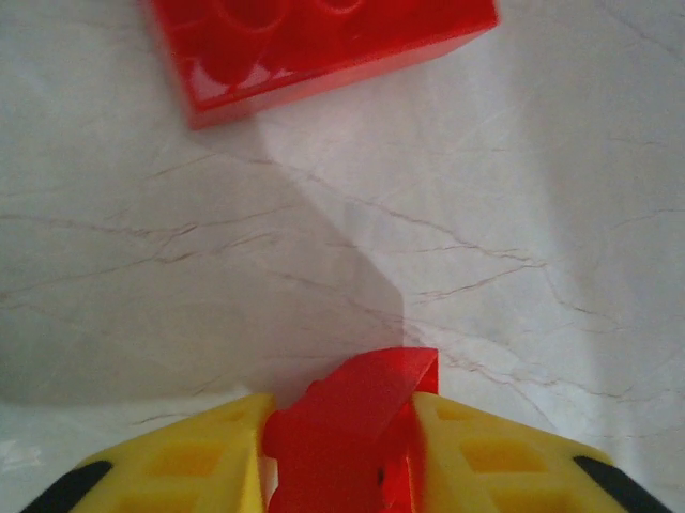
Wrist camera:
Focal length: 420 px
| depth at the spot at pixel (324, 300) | 101 mm. |
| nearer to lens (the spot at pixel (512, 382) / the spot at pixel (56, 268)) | The spot at pixel (56, 268). |
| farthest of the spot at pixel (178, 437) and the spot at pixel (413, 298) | The spot at pixel (413, 298). |
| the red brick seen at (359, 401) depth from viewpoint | 82 mm. |
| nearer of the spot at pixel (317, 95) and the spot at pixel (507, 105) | The spot at pixel (317, 95). |
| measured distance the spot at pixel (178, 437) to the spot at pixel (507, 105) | 113 mm. |
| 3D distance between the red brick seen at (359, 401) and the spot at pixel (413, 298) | 37 mm. |
